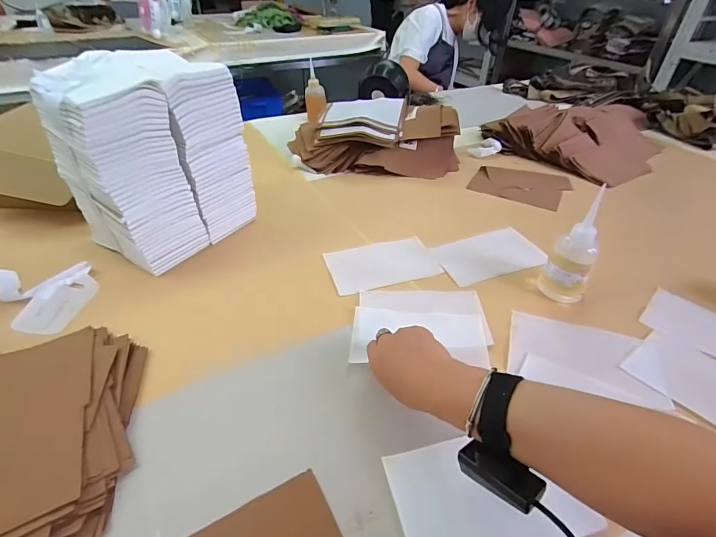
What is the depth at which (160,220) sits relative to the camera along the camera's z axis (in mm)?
604

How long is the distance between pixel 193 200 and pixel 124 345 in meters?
0.24

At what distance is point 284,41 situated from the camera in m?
2.20

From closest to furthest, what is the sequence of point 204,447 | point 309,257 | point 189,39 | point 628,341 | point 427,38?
point 204,447
point 628,341
point 309,257
point 427,38
point 189,39

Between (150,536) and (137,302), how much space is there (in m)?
0.34

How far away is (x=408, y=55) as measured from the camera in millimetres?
1549

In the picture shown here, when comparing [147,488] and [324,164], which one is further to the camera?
[324,164]

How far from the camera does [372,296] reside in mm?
597

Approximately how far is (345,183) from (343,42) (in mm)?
1828

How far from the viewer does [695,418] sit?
1.435 feet

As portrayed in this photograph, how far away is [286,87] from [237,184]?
6.947ft

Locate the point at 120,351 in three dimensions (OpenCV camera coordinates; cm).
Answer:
(-30.3, 10.6, 50.3)

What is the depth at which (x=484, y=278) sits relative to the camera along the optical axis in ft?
2.03

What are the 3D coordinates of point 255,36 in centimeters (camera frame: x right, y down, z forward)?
(-57.3, -130.0, 221.7)

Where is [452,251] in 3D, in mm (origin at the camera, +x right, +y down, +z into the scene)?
(162, -29, 676)

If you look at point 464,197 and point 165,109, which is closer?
point 165,109

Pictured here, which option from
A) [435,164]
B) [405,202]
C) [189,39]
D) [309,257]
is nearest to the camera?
[309,257]

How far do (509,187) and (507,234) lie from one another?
20.0 centimetres

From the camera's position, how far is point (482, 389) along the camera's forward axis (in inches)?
13.36

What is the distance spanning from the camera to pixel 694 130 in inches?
42.64

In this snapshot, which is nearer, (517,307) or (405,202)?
(517,307)

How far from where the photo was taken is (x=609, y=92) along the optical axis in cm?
133.2

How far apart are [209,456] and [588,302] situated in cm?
56.2
